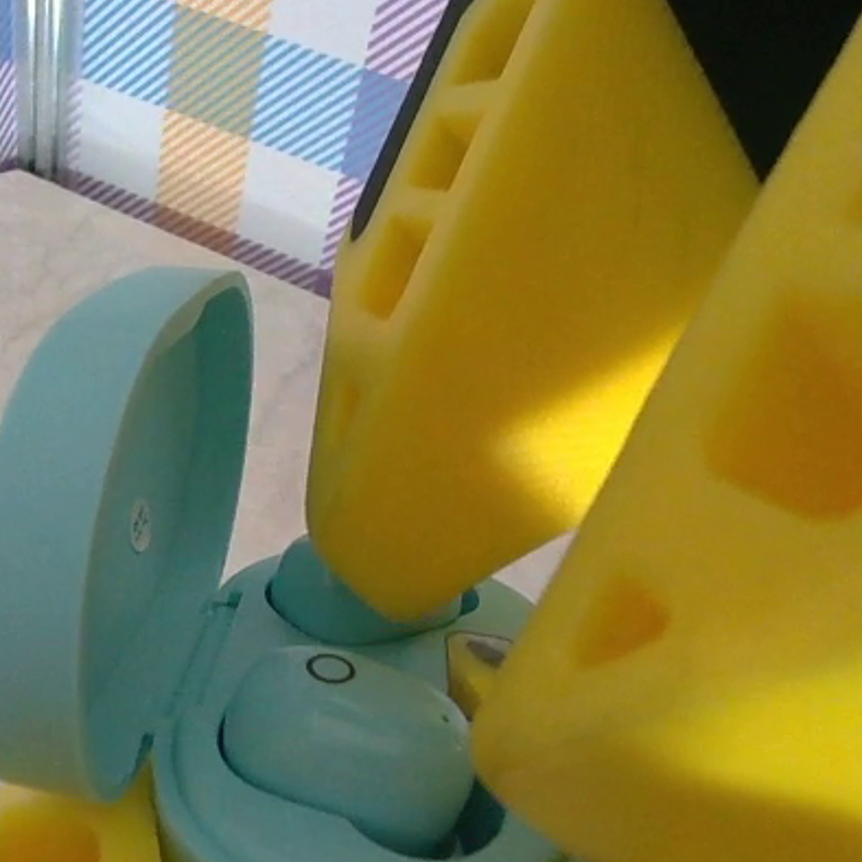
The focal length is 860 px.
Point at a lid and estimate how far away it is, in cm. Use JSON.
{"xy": [112, 475], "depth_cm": 5.4}
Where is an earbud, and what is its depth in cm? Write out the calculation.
Pixel: (335, 731)
Edges: (240, 687), (468, 793)
Apparent size = sqrt((468 - 240)**2 + (793 - 687)**2) = 251 px
True size ~ 2.0 cm
Depth = focal length * true size / apparent size = 860 * 2.0 / 251 = 6.9 cm
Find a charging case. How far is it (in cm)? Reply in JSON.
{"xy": [108, 650], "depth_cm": 7.3}
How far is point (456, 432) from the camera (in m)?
0.077
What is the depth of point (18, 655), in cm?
5.6
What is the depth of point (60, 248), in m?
0.668
